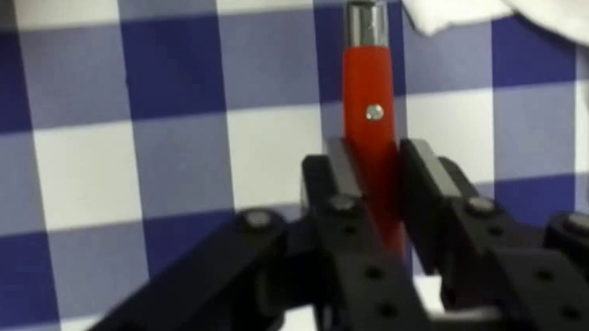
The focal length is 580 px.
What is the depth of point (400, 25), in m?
0.248
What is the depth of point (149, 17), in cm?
23.5
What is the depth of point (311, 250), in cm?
12.1
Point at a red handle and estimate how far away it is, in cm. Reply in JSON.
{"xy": [371, 124], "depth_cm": 16.0}
